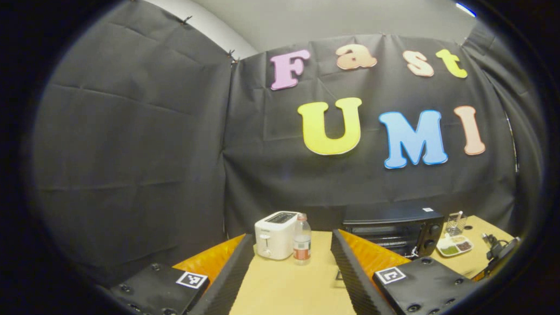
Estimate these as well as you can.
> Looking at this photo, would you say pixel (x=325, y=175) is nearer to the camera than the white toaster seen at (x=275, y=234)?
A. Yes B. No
B
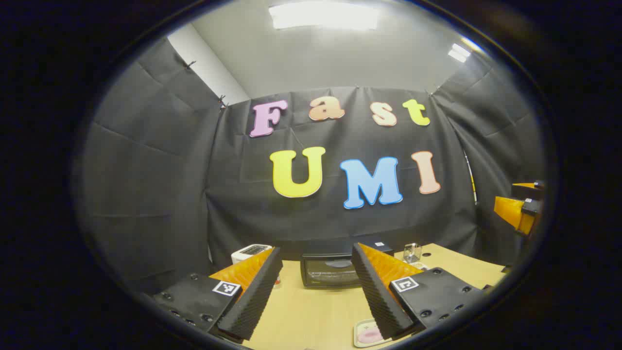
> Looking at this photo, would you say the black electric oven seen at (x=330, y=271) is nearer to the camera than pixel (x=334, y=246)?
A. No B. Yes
B
